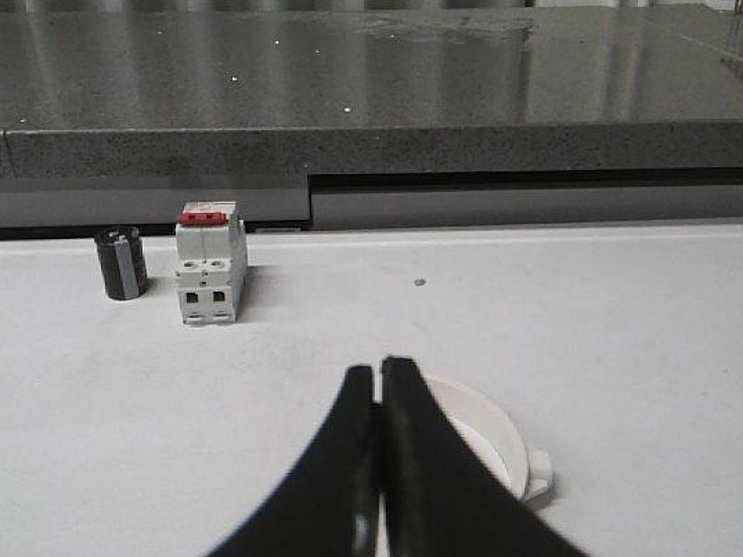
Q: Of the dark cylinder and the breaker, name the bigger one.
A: the breaker
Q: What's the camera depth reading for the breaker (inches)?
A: about 17.7 inches
